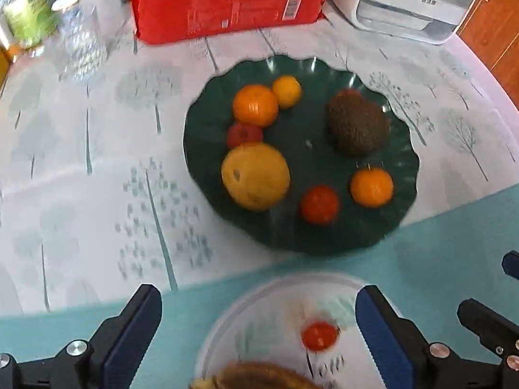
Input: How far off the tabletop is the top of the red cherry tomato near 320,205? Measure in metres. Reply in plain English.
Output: It reaches 0.031 meters.
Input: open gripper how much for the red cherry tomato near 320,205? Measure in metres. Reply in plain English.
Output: Around 0.036 meters, I'd say.
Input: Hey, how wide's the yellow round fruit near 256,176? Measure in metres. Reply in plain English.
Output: Roughly 0.053 meters.
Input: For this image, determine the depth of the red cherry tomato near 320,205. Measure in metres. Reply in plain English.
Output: Maybe 0.242 meters.
